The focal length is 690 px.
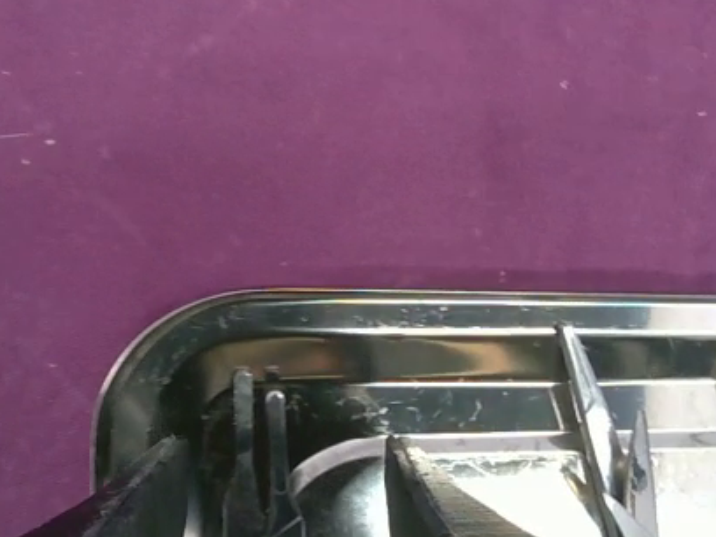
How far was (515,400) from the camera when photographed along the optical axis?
0.161 metres

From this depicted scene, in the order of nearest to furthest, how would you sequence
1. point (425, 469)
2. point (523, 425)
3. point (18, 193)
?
point (425, 469)
point (18, 193)
point (523, 425)

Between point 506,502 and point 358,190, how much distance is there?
82 millimetres

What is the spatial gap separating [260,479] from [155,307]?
0.045 metres

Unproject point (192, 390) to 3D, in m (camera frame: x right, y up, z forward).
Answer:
(-0.036, -0.026, 0.145)

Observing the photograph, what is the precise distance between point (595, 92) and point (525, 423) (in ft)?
0.258

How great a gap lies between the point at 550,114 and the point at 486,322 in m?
0.050

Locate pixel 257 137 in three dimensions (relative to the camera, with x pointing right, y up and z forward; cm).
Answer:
(-2.2, 2.8, 15.0)

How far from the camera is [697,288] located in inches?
6.69

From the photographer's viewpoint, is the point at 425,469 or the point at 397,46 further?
the point at 397,46

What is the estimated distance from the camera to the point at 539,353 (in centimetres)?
16.1

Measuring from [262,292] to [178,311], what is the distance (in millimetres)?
19

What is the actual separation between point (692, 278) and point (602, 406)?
0.038m

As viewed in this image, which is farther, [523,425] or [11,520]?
[523,425]

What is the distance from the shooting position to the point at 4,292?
5.52 inches

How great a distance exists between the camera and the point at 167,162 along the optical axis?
14.6cm

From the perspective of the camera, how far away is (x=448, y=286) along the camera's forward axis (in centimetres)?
15.8

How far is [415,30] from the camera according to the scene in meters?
0.156

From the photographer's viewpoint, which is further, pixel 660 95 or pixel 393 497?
pixel 660 95

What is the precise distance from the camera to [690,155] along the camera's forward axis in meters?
0.169

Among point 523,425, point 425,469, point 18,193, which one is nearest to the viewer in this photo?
point 425,469

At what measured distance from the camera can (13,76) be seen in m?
0.140

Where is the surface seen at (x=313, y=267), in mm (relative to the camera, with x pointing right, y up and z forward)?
(-10, 0, 152)
